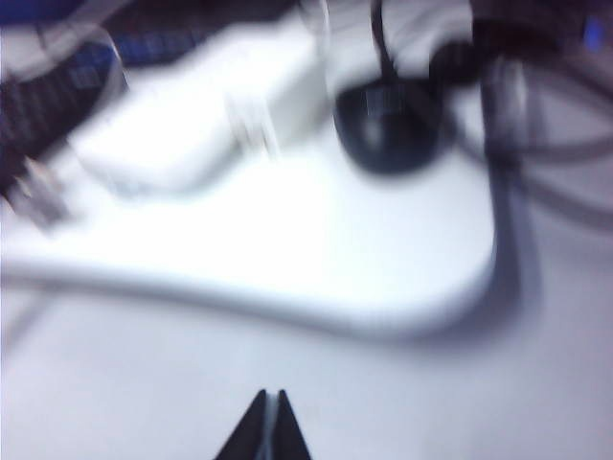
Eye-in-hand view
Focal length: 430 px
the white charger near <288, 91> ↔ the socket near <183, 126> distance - 6.9 cm
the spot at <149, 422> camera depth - 21.4 cm
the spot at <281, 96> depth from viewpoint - 25.8 cm
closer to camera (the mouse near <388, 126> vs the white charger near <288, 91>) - The mouse
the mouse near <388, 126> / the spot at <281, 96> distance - 7.1 cm
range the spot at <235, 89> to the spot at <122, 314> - 15.4 cm
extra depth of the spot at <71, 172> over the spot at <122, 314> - 4.4 cm
